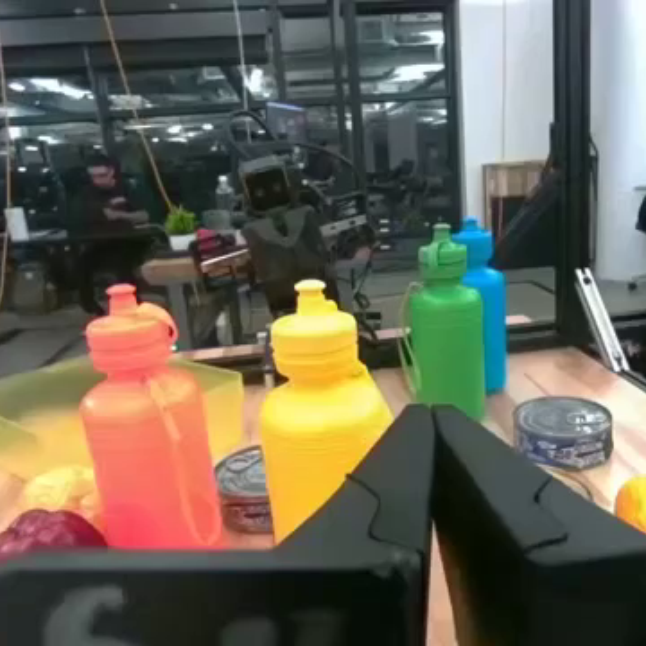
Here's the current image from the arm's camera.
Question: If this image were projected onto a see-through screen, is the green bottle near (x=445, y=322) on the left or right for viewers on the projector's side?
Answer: right

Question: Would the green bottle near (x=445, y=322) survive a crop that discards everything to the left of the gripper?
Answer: yes

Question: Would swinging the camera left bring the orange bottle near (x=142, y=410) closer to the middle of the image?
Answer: yes

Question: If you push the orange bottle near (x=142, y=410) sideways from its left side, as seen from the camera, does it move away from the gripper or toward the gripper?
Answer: toward the gripper

